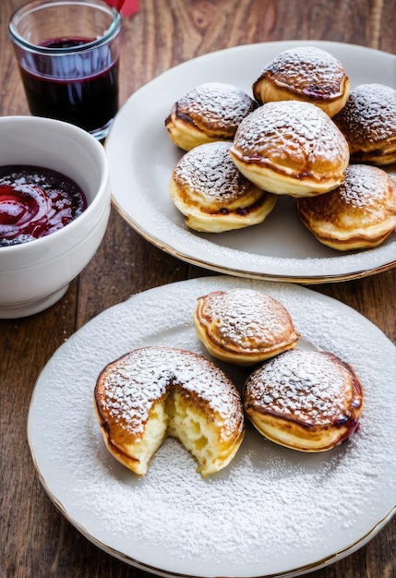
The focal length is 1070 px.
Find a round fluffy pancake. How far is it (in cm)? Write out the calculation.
Location: (168, 407)
Endpoints: (94, 392), (244, 426)
Apparent span = √((244 - 94)² + (426 - 392)²) = 154 px
Actual span ≈ 6.1 cm
Depth = focal length · actual span / apparent span = 1070 · 6.1 / 154 = 42.4 cm
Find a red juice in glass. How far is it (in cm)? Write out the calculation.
Location: (74, 86)
Endpoints: (20, 73), (117, 96)
Apparent span = √((117 - 20)² + (96 - 73)²) = 100 px
Actual span ≈ 5.2 cm
Depth = focal length · actual span / apparent span = 1070 · 5.2 / 100 = 55.6 cm
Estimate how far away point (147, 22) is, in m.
0.68
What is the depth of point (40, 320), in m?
0.49
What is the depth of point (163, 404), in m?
0.43
